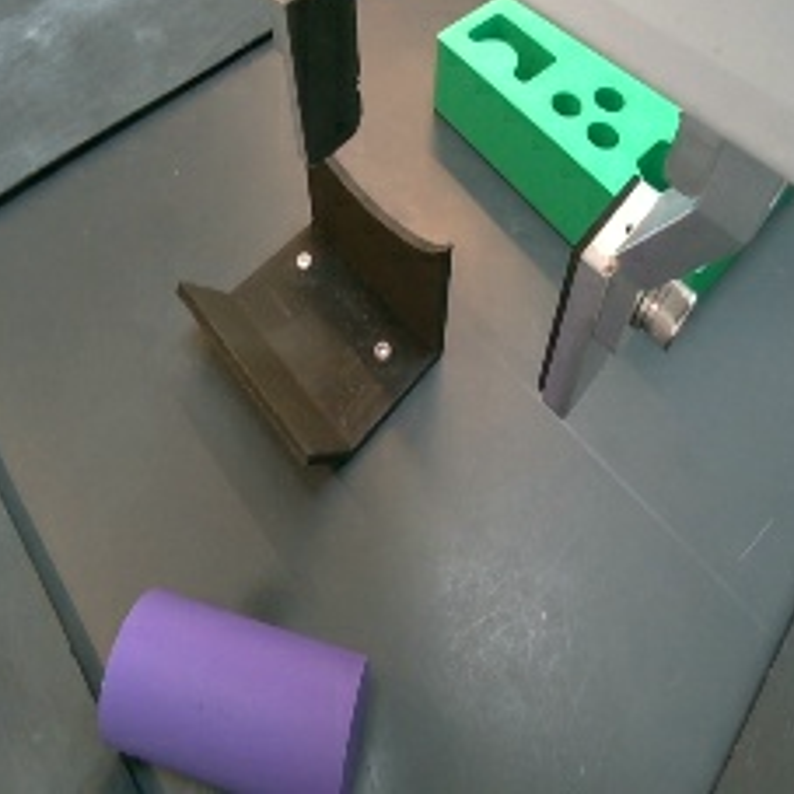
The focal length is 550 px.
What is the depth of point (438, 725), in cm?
25.2
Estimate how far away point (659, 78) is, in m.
0.070
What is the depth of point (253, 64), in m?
0.473
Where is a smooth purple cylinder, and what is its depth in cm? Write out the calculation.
Location: (222, 697)
Endpoints: (111, 663), (354, 742)
Size in pixels = sqrt((354 - 111)^2 + (742 - 663)^2) = 256 px
Actual size ≈ 9.9 cm
Distance = focal length * actual size / size in pixels = 550 * 9.9 / 256 = 21.3 cm
